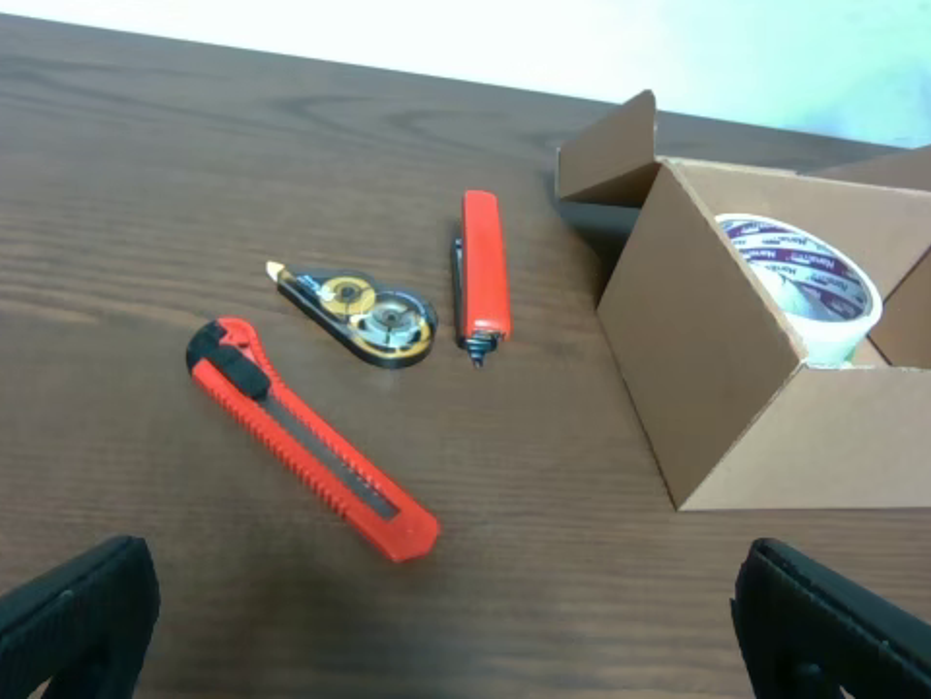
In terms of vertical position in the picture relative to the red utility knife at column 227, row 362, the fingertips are further down.
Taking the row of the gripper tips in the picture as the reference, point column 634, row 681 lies below it.
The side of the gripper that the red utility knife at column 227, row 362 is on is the left.
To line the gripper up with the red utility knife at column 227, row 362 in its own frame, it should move 0.094 m to the left and 0.054 m down.
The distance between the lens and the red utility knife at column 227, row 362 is 0.277 m.
